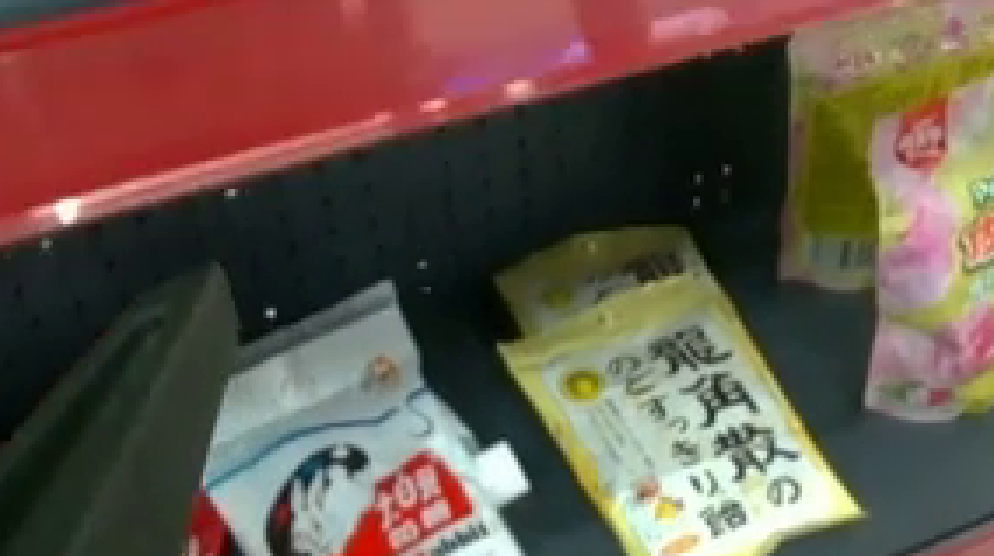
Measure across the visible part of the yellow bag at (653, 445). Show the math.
Real size ≈ 12.9 cm
Endpoints: (585, 485), (773, 377)
Size in the image = √((773 - 585)² + (485 - 377)²) = 217 px
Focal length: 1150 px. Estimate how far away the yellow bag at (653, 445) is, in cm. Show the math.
Depth = focal length × real size / size in the image = 1150 × 12.9 / 217 = 68.4 cm
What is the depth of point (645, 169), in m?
0.746
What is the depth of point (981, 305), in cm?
62.0
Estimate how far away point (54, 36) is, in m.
0.231
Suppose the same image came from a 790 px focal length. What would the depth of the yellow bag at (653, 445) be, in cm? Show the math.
Depth = focal length × real size / size in the image = 790 × 12.9 / 217 = 47.0 cm
